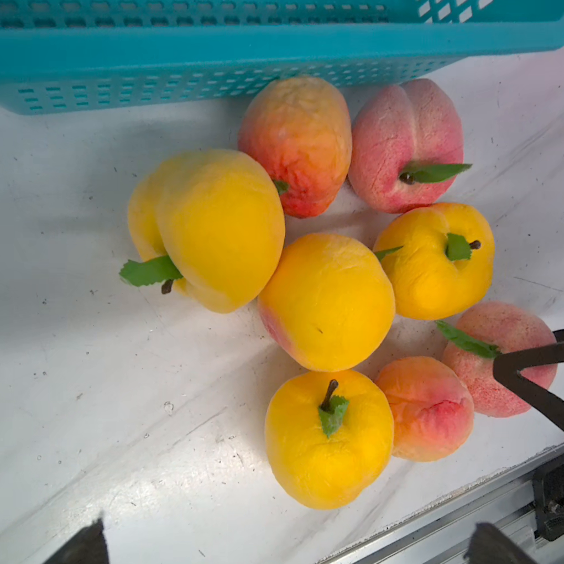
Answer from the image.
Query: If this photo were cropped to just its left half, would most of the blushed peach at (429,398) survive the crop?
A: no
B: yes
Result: A
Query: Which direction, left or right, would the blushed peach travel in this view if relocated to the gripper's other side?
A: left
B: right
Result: A
